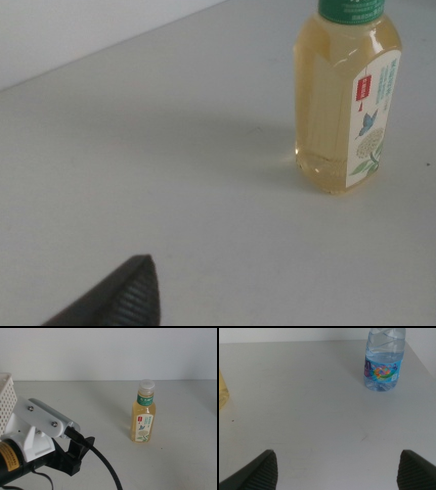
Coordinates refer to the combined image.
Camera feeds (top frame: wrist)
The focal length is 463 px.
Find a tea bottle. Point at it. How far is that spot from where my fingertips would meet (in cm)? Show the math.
Where the fingertips would meet: at (303, 284), depth ~ 11.9 cm
Tea bottle: at (349, 93), depth ~ 30.1 cm
Ahead = object depth - fingertip depth = 30.1 - 11.9 = 18.2 cm
Right of the fingertips ~ 3.6 cm
Down from the fingertips ~ -7.7 cm
Straight-line distance = sqrt(ahead**2 + right**2 + down**2) = sqrt(18.2**2 + 3.6**2 + (-7.7)**2) = 20.1 cm
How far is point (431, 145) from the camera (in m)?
0.422
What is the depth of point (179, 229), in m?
0.369
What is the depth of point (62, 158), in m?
0.427
